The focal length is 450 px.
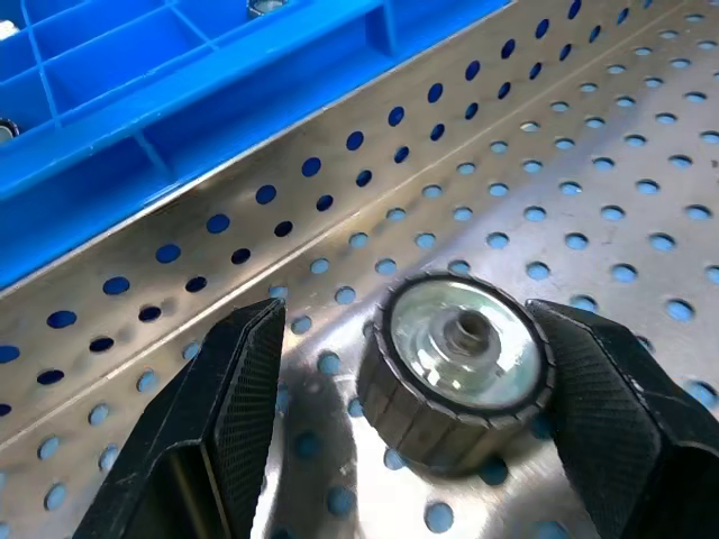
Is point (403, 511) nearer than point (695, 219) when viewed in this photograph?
Yes

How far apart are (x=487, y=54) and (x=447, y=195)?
0.04 meters

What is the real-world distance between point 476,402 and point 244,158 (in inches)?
3.05

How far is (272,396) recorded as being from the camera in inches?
3.68

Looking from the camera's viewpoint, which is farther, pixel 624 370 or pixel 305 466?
pixel 305 466

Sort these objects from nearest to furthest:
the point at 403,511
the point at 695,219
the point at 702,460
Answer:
1. the point at 702,460
2. the point at 403,511
3. the point at 695,219

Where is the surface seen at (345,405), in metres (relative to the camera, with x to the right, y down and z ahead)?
(-0.002, 0.033, 0.108)

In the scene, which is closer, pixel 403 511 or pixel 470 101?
pixel 403 511

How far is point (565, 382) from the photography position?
3.47 inches

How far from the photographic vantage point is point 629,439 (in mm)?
65

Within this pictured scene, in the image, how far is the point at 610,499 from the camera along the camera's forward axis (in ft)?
0.23

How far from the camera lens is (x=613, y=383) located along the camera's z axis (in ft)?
0.23

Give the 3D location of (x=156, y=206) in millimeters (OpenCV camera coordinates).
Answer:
(-46, -15, 104)

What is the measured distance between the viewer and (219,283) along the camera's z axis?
0.13 m

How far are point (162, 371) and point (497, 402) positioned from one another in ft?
0.30

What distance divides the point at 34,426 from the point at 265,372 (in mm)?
78

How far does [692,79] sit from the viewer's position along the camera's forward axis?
15.7 centimetres

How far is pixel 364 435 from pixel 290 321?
0.129 feet

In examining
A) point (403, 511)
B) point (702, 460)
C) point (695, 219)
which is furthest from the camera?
point (695, 219)

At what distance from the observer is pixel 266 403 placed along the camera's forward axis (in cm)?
8.9

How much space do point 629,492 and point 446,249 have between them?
0.08 m

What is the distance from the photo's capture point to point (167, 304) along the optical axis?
0.12 meters

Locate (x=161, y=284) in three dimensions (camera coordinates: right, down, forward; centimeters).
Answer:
(-5.2, 0.4, 11.9)
